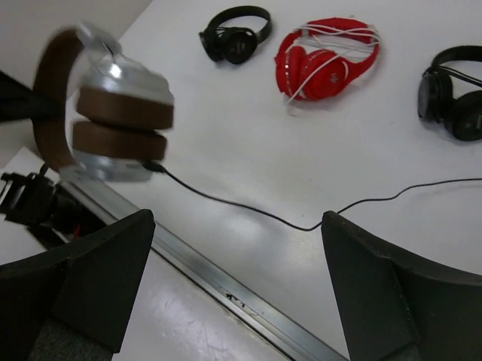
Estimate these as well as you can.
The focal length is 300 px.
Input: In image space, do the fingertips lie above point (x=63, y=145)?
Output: no
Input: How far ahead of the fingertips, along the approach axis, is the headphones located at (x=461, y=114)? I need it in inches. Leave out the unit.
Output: 9.5
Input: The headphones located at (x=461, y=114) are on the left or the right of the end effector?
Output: right
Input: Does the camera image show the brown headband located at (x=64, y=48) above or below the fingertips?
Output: above
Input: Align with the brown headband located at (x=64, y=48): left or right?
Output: left
